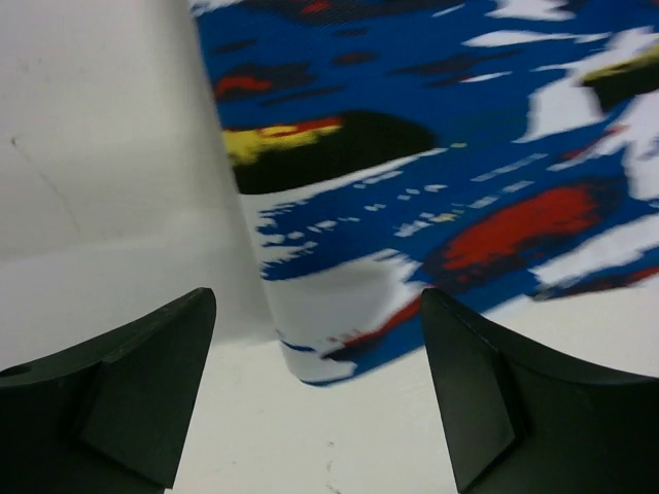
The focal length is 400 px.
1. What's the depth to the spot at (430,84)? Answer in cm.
17.2 cm from the camera.
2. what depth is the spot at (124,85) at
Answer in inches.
Close to 5.9 in.
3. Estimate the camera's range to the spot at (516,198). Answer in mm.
208 mm or so.
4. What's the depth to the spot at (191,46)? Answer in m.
That's 0.151 m.
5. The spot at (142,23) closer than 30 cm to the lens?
Yes.
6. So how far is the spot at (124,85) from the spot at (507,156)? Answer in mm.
I'd say 169 mm.
